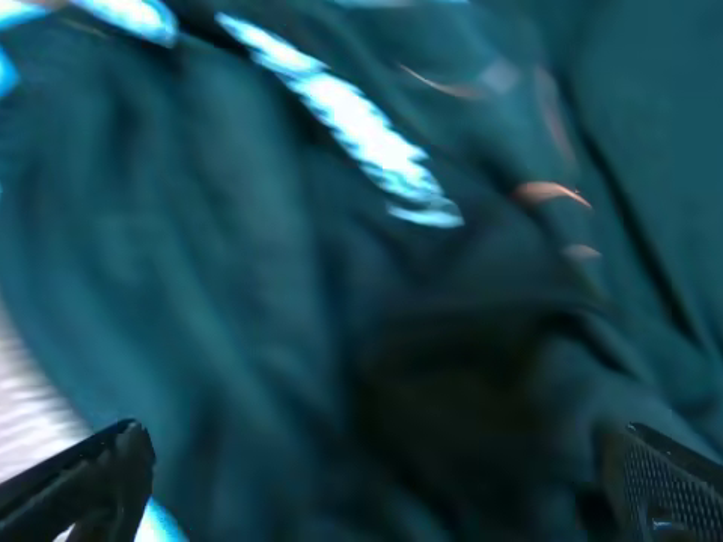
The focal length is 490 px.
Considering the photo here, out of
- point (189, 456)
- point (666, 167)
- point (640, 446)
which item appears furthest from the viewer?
point (666, 167)

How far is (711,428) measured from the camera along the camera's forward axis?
0.153 meters

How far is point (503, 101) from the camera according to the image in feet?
0.517

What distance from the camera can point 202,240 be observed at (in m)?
0.151

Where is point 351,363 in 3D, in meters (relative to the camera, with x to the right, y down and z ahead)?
(-0.003, 0.028, 0.148)

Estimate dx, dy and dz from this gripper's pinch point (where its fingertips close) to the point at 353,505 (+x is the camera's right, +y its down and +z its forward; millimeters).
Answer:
(-5, 35, 49)

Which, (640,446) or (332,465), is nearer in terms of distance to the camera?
(640,446)

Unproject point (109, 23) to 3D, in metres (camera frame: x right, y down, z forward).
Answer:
(-0.082, -0.081, 0.160)

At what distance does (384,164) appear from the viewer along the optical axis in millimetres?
153

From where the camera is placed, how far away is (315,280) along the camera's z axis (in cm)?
15.0

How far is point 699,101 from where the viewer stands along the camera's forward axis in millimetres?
174

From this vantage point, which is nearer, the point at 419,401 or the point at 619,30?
the point at 419,401

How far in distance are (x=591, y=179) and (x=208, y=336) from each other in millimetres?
135

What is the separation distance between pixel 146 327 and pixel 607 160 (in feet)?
0.530

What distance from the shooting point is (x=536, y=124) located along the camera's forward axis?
158mm

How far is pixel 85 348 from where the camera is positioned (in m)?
0.150

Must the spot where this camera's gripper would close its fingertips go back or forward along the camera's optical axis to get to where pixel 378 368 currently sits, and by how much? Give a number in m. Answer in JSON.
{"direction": "forward", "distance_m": 0.053}

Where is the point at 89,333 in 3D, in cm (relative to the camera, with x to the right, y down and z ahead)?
(-8.2, 1.9, 15.0)

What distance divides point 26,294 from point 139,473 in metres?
0.092

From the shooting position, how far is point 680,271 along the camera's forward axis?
0.162 metres

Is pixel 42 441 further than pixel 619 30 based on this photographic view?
No

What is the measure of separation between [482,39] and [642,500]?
141 millimetres

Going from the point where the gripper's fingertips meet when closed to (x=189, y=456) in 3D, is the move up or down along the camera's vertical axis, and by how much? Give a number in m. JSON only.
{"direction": "down", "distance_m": 0.020}

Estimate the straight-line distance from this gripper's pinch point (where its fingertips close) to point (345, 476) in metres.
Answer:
0.057

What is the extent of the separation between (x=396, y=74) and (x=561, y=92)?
2.31 inches

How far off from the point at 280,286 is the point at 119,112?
0.251 ft

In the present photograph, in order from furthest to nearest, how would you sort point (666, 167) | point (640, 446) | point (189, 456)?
point (666, 167) → point (189, 456) → point (640, 446)
